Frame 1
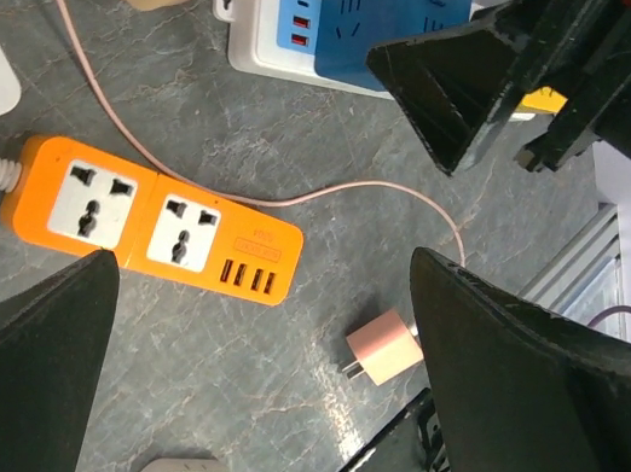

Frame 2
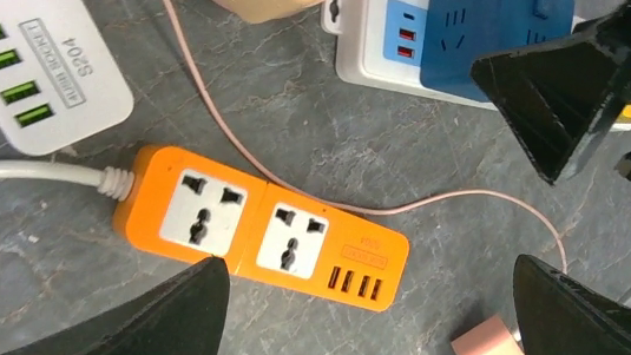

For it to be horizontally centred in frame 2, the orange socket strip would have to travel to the right.
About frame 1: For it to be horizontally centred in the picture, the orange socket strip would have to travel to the right.
